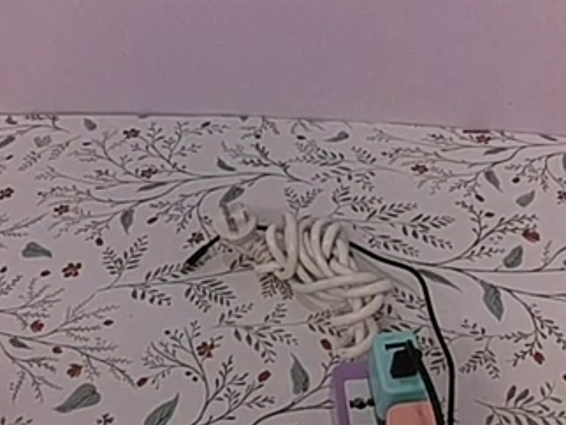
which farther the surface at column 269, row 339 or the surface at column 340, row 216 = the surface at column 340, row 216
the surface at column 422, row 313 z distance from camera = 43.1 cm
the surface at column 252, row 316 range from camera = 43.5 cm
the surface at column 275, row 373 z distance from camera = 39.8 cm
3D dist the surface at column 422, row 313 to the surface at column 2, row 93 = 52.9 cm
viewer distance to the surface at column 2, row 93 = 64.6 cm
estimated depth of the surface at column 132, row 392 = 38.7 cm
